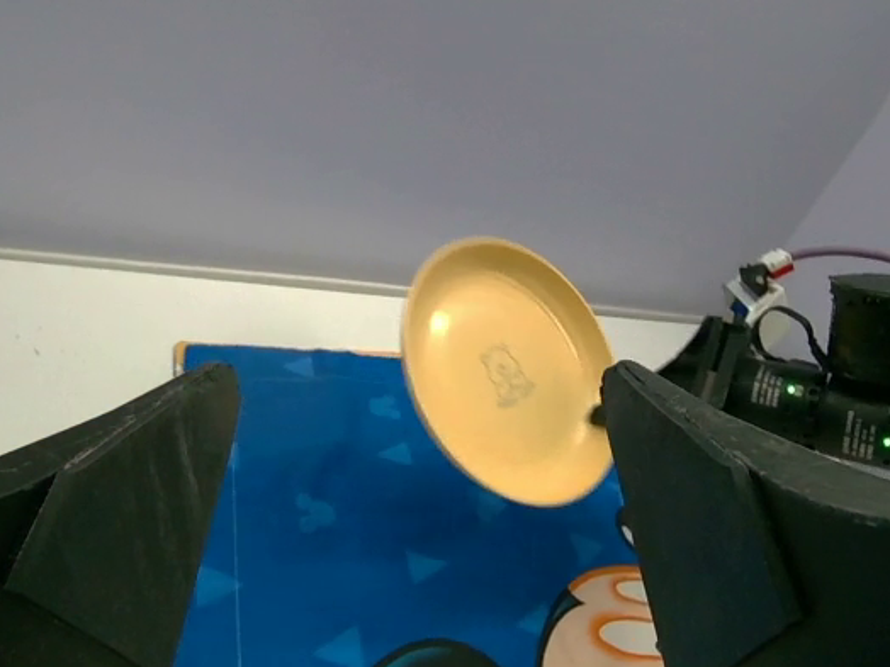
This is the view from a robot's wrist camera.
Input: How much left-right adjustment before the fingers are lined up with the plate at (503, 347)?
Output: 4.8cm to the right, roughly.
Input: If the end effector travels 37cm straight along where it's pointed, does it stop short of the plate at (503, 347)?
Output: no
